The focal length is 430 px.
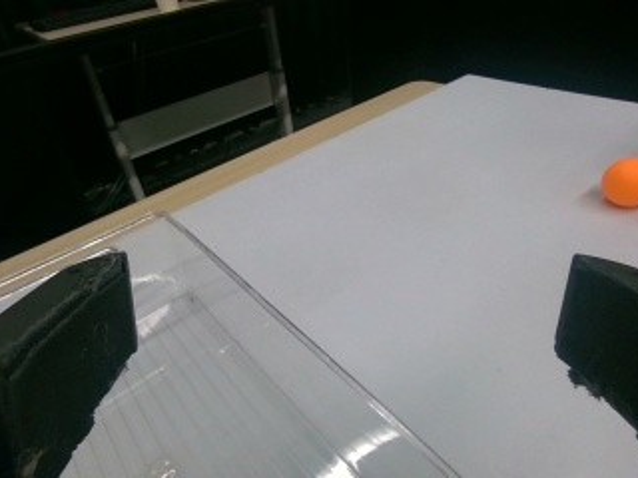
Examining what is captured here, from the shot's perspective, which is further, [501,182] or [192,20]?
[192,20]

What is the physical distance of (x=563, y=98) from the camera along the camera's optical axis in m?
0.572

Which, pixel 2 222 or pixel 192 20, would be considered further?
pixel 2 222

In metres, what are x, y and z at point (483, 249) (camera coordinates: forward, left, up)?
(0.347, -0.131, -0.009)

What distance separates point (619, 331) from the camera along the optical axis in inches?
2.74

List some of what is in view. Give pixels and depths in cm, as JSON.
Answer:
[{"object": "box", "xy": [214, 389], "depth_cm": 26.6}, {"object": "ball", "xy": [633, 182], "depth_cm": 34.9}]

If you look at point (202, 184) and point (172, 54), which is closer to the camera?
point (202, 184)

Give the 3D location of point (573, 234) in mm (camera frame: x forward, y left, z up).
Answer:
(350, -203, 4)

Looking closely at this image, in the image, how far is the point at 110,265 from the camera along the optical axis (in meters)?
0.074

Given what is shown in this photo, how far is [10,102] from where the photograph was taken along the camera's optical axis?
1.134m

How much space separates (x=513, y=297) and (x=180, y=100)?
5.809 ft

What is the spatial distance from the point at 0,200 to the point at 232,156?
996 mm

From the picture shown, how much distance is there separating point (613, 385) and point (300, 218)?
351 millimetres

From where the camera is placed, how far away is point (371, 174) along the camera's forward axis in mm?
465

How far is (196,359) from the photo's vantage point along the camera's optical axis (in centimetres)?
28.7

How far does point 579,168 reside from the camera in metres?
0.430

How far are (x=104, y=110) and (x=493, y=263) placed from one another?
59.92 inches

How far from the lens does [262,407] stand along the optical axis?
253mm
